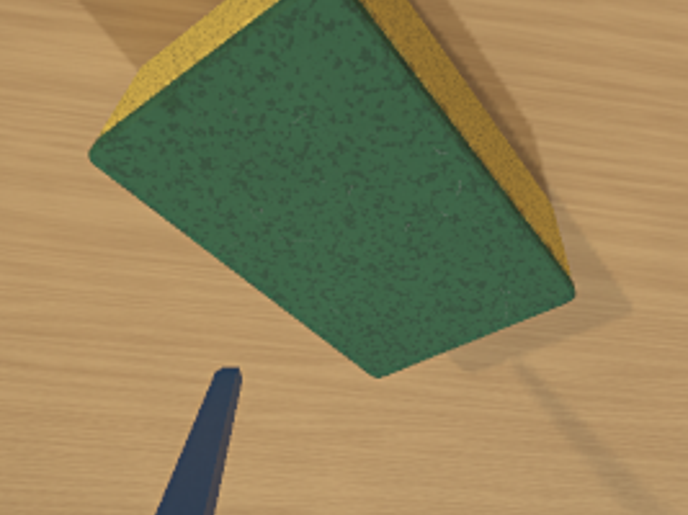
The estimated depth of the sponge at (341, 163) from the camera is 0.144 meters.
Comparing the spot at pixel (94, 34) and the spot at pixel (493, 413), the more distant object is the spot at pixel (493, 413).
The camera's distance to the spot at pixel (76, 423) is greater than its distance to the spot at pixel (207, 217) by 0.164 meters.
